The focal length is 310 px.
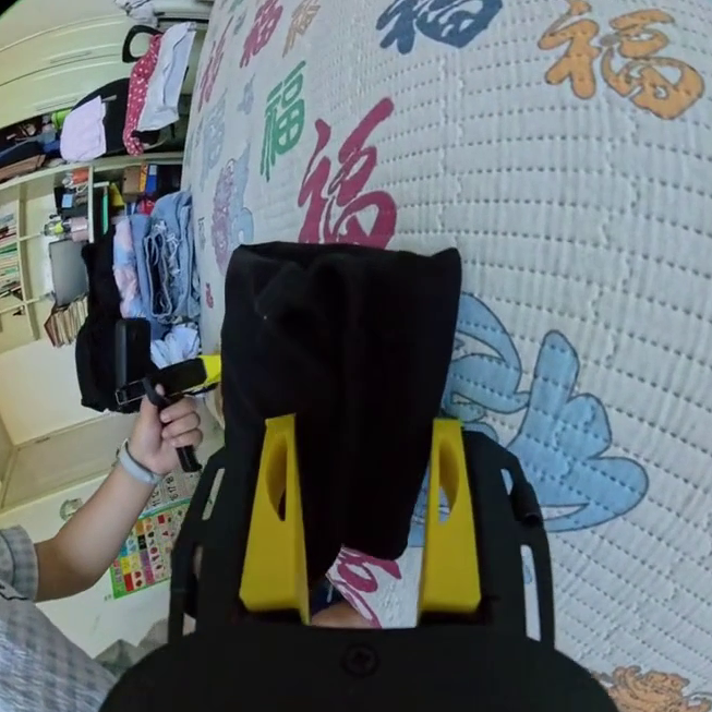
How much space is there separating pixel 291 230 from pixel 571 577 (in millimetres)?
306

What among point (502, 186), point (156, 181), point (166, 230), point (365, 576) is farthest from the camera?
point (156, 181)

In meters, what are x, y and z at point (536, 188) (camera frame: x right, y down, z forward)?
(0.070, -0.070, 0.103)

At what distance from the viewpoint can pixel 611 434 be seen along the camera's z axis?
0.292 ft

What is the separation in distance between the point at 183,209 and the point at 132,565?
1675 mm

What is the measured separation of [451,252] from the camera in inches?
4.99

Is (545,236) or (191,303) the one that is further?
(191,303)

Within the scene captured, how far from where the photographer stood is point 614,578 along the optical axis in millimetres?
80

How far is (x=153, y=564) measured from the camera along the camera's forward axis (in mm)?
1134

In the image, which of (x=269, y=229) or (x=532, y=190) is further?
(x=269, y=229)

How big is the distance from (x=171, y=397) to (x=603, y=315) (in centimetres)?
41.2

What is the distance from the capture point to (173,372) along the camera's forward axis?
33.7cm

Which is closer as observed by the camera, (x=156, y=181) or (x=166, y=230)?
(x=166, y=230)

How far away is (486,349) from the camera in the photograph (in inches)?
5.11

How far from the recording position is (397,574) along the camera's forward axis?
0.207 metres

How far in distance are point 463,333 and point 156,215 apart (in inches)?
27.27

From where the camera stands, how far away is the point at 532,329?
113mm

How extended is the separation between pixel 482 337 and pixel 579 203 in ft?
0.229

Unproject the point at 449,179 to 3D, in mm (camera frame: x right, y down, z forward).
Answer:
(43, -86, 134)

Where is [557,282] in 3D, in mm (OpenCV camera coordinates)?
(76, -31, 103)

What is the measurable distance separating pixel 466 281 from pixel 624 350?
7.2 cm

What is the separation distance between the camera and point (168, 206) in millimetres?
551

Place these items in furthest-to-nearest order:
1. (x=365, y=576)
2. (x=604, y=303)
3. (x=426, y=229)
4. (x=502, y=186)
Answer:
(x=365, y=576) > (x=426, y=229) > (x=502, y=186) > (x=604, y=303)
